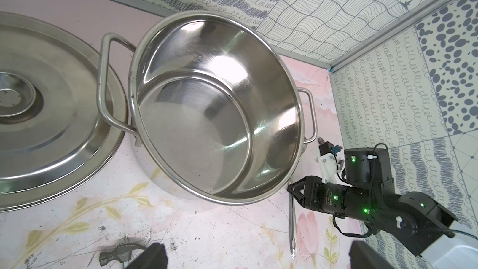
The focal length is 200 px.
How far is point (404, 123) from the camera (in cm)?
61.5
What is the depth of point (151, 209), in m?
0.341
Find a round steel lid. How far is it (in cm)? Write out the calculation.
Pixel: (46, 141)
Edges: (50, 25), (50, 199)
Size in pixels = 199 - 25 = 174 px
Actual size ≈ 25.7 cm
Depth = focal length * actual size / size in pixels = 200 * 25.7 / 174 = 29.5 cm
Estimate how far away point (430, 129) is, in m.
0.563
